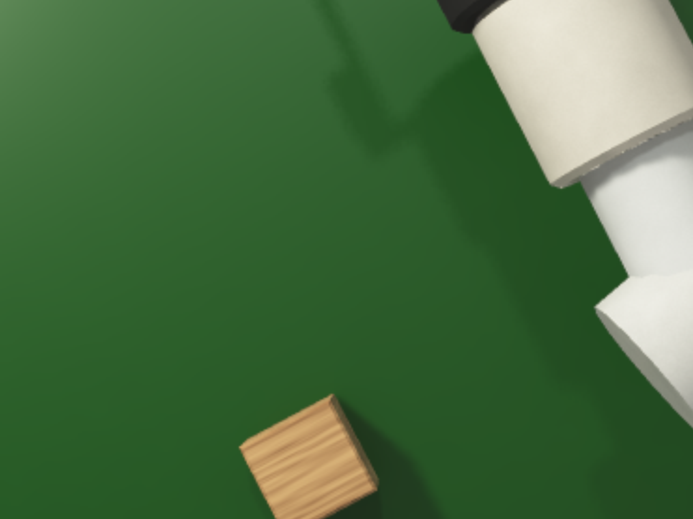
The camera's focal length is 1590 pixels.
Question: For this photo, is the spot at pixel 525,79 or the spot at pixel 297,49 closer to the camera?
Answer: The spot at pixel 525,79 is closer.

Question: Estimate the distance from the camera to the block near 309,465.
Answer: The camera is 71.3 centimeters from the block near 309,465.

Question: Estimate the distance from the camera to the spot at pixel 514,200.
Answer: Looks like 75.8 centimeters.

Question: Estimate depth: the spot at pixel 331,497.
Answer: About 71.2 centimeters.

Question: How much is the distance from the spot at pixel 357,484 to the block near 309,465?
Answer: The distance is about 2.3 centimeters.

Question: camera to the spot at pixel 357,484 distance pls
Answer: The camera is 71.2 centimeters from the spot at pixel 357,484.

